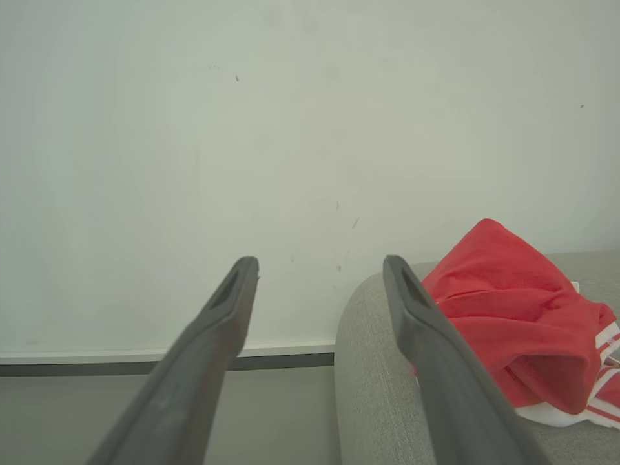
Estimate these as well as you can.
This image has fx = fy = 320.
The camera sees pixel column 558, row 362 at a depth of 5.9 in.
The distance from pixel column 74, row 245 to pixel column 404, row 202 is 22.9 in.
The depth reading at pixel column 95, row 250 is 22.4 in.
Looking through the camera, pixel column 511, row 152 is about 19.3 in away.
